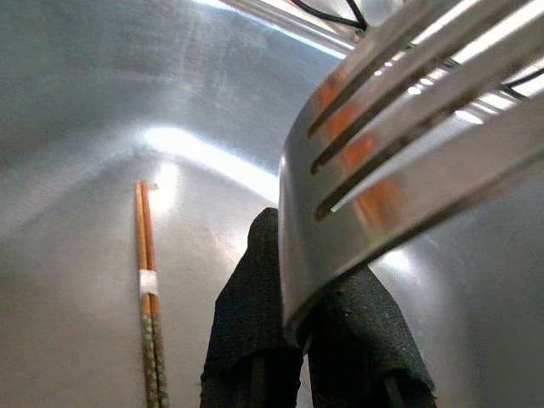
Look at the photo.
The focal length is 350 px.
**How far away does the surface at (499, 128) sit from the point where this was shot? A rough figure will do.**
Relative to the camera, the surface at (499, 128) sits at a depth of 52 millimetres.

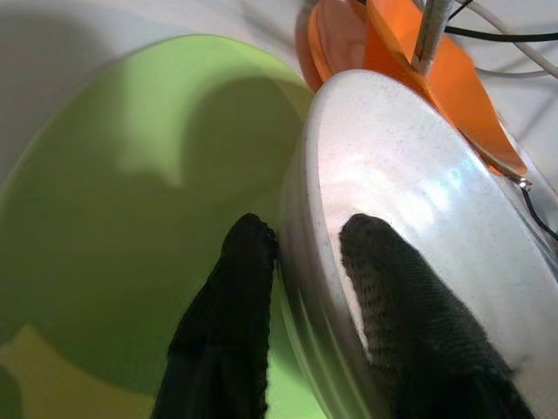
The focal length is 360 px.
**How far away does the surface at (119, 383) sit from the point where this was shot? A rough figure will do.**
Relative to the camera, the surface at (119, 383) sits at a depth of 91 millimetres.

